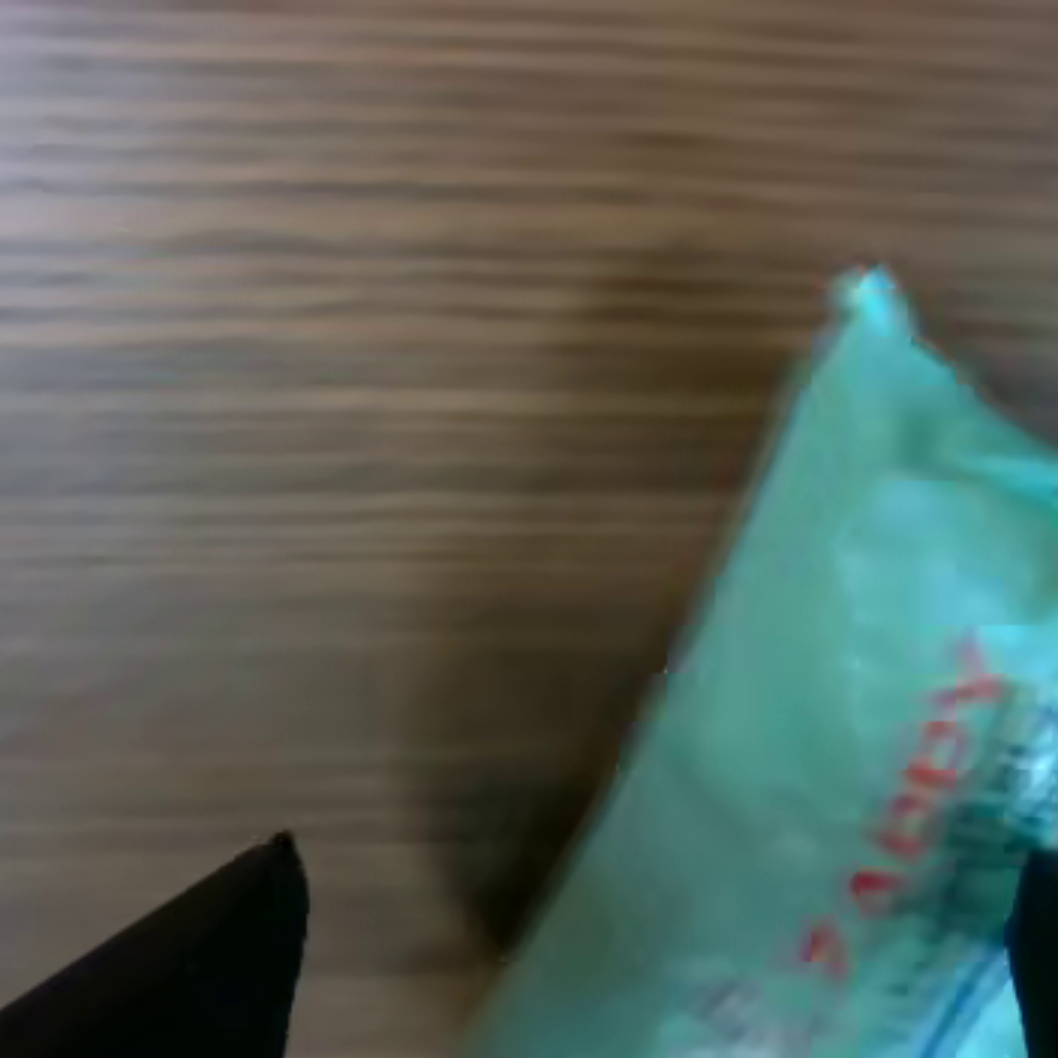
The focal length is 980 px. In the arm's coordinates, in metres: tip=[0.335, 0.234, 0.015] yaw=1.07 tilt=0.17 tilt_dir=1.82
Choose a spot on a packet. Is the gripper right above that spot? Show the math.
Packet: pixel (969, 755)
Going straight down, the gripper lands at: (651, 869)
Gap right in the image ≈ 0.028 m
Gap up in the image ≈ 0.016 m
Image right, in the arm's axes = (cos(yaw), sin(yaw)) = (cos(1.07), sin(1.07)) = (0.480, 0.877)
Image up, in the arm's axes = (-sin(yaw), cos(yaw)) = (-0.877, 0.480)
Move = gap right × image right + gap up × image up = 0.028 × (0.480, 0.877) + 0.016 × (-0.877, 0.480) = (-0.001, 0.032) m
Goal = tip + move = (0.335, 0.234) + (-0.001, 0.032) = (0.334, 0.266) m
Distance to move = √((-0.001)² + 0.032²) = 0.032 m
Lined up (within 0.02 m)? 0.032 ≥ 0.02, so no
